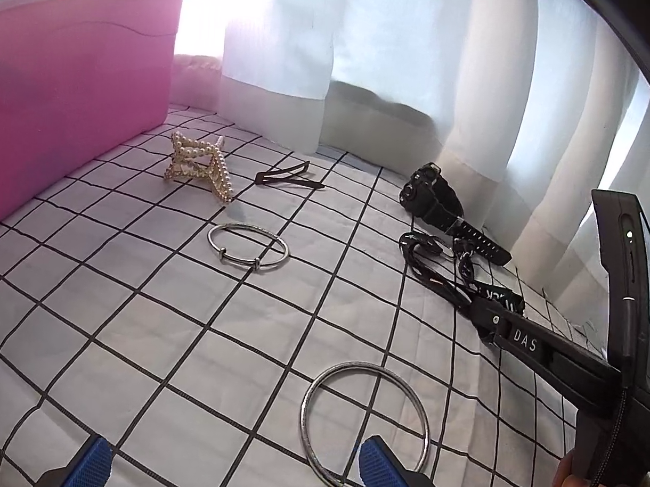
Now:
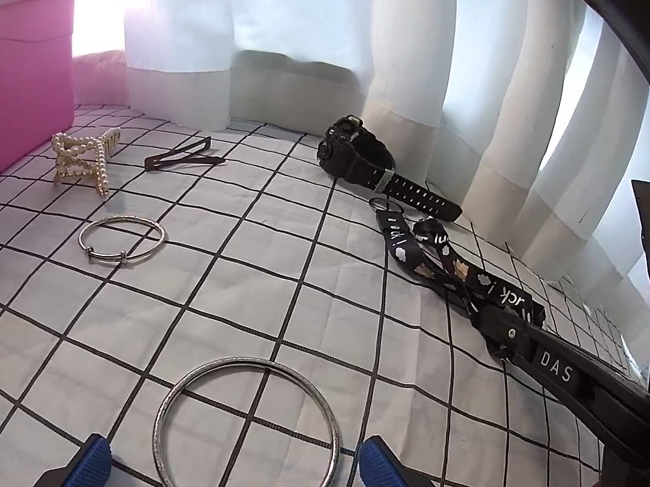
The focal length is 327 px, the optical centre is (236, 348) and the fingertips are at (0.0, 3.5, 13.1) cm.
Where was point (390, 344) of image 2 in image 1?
[460, 364]
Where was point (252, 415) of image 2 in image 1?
[370, 408]
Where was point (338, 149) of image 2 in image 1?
[421, 193]
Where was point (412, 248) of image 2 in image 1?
[473, 288]
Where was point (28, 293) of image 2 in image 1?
[162, 281]
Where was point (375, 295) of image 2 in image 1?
[449, 325]
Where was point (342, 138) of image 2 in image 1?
[426, 184]
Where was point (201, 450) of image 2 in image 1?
[335, 433]
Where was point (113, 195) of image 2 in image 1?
[231, 202]
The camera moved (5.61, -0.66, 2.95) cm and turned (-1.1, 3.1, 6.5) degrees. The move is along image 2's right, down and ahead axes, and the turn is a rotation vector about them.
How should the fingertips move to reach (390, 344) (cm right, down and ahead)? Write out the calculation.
Match in image 1: (460, 364)
Lens distortion: too large to triangulate
Depth ≈ 15.1 cm
Right of the camera ≈ 7.7 cm
Down from the camera ≈ -0.2 cm
From the fingertips = (right, down, depth) − fingertips = (7.7, -0.2, 15.1) − (0.0, 3.5, 13.1) = (7.7, -3.7, 2.0) cm
Between the fingers? no
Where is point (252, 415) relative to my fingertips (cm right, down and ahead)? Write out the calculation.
Match in image 1: (370, 408)
Lens distortion: too large to triangulate
Depth ≈ 12.8 cm
Right of the camera = (x − centre x) × depth / focal length = (252 − 236) × 12.8 / 327 = 0.6 cm
Down from the camera = (y − centre y) × depth / focal length = (415 − 348) × 12.8 / 327 = 2.6 cm
From the fingertips = (right, down, depth) − fingertips = (0.6, 2.6, 12.8) − (0.0, 3.5, 13.1) = (0.6, -0.9, -0.3) cm
Between the fingers? yes
